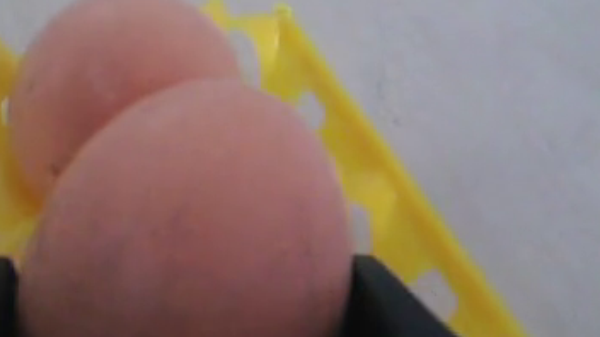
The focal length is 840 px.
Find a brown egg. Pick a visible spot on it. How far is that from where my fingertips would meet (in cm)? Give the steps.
Where the fingertips would meet: at (179, 317), depth ≈ 12.0 cm
Brown egg: at (183, 283), depth ≈ 9.4 cm
Forward = object depth − fingertip depth = 9.4 − 12.0 = -2.6 cm
Right of the fingertips ≈ 0.1 cm
Down from the fingertips ≈ -1.1 cm
Total distance = √(forward² + right² + down²) = √((-2.6)² + 0.1² + (-1.1)²) = 2.8 cm
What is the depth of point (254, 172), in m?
0.101
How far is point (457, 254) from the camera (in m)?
0.164
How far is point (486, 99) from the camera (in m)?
0.230
